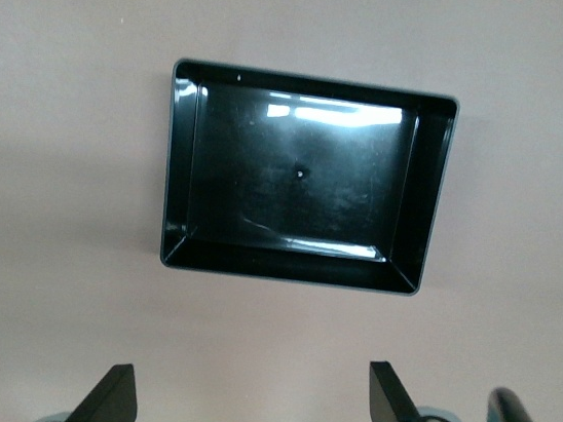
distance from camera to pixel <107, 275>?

Around 584 mm

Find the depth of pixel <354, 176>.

Around 558 mm

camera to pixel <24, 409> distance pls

Around 626 mm

